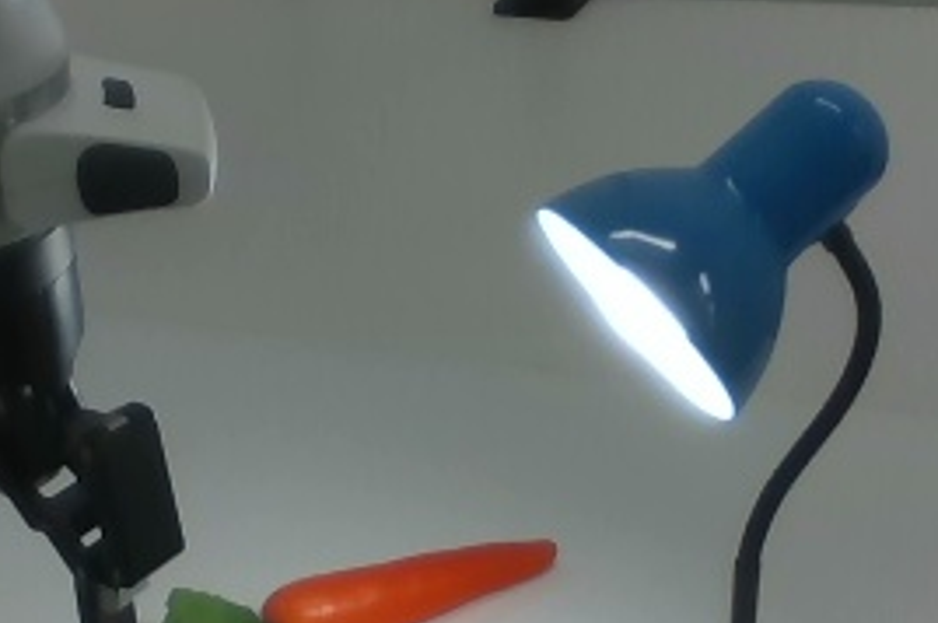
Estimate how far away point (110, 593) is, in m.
0.736
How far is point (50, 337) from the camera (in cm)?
70.0
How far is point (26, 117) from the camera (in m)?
0.651
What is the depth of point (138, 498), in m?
0.708
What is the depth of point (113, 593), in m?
0.738
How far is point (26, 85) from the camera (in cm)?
64.9
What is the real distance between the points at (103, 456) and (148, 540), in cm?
4.6
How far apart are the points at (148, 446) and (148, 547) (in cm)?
3.8
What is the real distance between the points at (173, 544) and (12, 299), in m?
0.104
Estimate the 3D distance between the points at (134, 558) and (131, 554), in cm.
0.2
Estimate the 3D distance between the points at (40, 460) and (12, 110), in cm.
13.0
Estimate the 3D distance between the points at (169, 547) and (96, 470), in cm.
4.5
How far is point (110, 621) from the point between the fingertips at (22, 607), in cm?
5.9
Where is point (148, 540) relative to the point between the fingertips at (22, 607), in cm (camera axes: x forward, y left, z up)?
-6.5, -5.1, 2.8
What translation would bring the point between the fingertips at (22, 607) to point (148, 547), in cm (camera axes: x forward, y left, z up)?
-6.8, -5.1, 2.6
